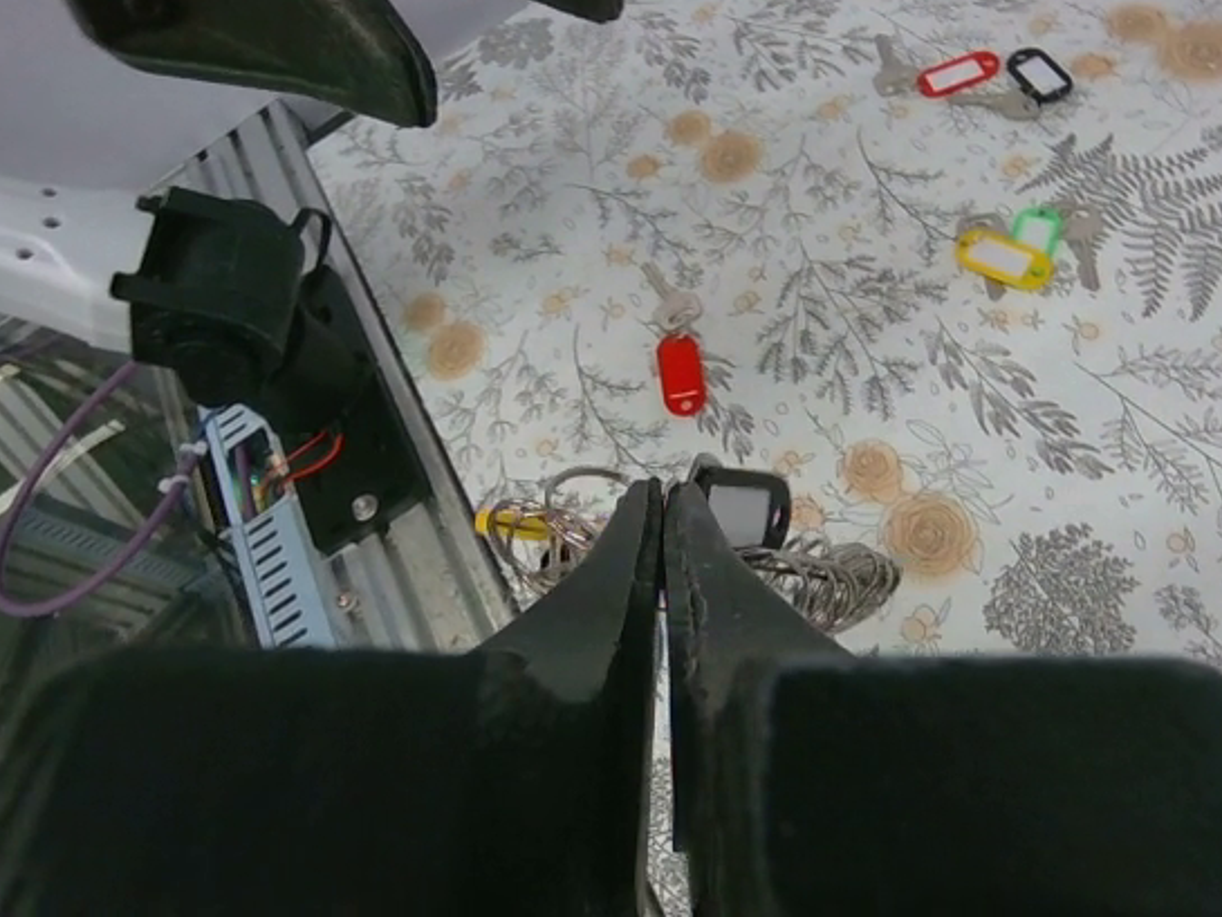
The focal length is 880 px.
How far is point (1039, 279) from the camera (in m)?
0.432
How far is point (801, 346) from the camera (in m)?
0.458
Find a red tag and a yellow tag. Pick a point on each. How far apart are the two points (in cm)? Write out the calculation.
Red tag: pixel (680, 362), depth ≈ 46.6 cm
Yellow tag: pixel (989, 254), depth ≈ 44.4 cm
Difference across the image ≈ 16.6 cm
Depth difference = 46.6 - 44.4 = 2.2 cm
Distance = √(difference across the image² + depth difference²) = √(16.6² + 2.2²) = 16.7 cm
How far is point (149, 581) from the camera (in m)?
0.528
